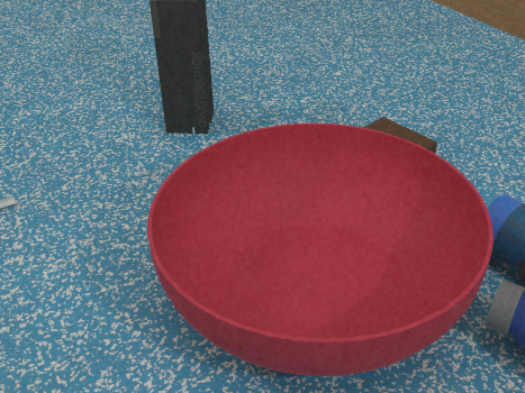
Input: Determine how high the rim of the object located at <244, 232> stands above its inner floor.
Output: About 2.5 inches.
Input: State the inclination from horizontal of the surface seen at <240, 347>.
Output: About 79°.
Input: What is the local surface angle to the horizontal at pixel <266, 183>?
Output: About 52°.
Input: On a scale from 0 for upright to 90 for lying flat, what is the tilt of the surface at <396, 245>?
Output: About 57°.
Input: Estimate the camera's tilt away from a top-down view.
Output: About 53°.
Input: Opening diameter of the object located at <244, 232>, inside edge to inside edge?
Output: About 8.0 inches.
